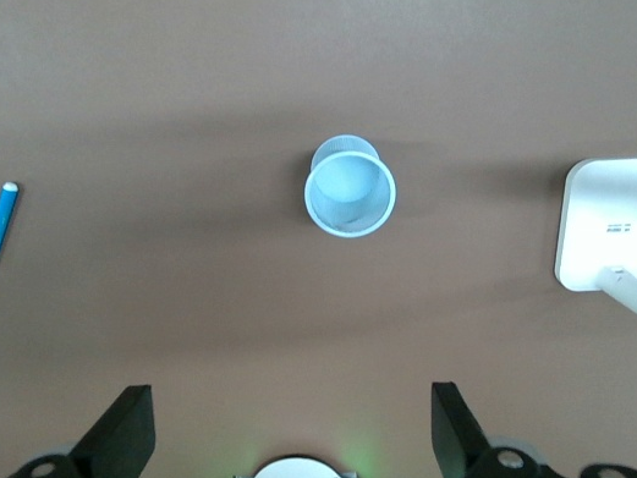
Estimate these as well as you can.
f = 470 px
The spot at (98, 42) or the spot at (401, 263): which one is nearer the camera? The spot at (98, 42).
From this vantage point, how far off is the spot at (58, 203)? 0.57 metres.
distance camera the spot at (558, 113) 0.53 metres.
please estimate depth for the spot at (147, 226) 0.58 metres.
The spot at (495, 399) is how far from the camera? 0.67 metres.
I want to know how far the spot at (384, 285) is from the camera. 0.61 metres.
